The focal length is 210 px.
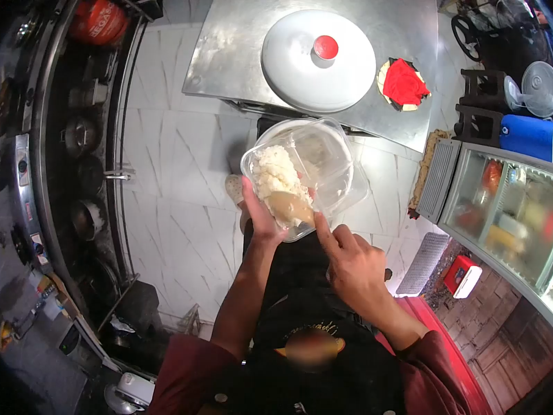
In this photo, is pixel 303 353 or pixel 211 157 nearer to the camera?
pixel 303 353

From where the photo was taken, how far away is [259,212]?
378mm

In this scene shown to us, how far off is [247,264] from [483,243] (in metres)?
1.272

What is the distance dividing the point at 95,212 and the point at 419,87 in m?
1.711

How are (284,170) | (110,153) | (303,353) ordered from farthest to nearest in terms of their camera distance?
(110,153) → (284,170) → (303,353)

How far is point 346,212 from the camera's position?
138.7cm

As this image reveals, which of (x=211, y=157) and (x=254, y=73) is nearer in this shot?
(x=254, y=73)

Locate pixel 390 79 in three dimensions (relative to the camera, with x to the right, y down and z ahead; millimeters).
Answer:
(285, -323, 406)

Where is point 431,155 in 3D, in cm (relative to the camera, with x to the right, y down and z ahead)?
(110.0, -36.0, 117.6)

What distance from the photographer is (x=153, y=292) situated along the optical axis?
1.580 m

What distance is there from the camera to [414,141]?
0.473 meters

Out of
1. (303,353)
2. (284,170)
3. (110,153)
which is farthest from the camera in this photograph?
(110,153)

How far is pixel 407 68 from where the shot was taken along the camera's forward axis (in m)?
0.387

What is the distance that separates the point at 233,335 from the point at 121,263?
4.936 feet

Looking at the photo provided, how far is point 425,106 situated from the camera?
16.98 inches

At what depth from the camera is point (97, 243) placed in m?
1.123

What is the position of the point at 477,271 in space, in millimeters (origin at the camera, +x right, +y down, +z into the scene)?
(2324, 792, 1537)

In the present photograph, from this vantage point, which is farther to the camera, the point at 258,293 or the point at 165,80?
the point at 165,80

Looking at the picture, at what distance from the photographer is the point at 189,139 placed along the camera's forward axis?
1201 millimetres

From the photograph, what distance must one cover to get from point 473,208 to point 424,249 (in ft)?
2.426

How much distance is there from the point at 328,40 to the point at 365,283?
45.7 centimetres

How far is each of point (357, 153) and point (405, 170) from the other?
40.7 cm

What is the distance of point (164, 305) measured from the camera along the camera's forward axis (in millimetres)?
1665
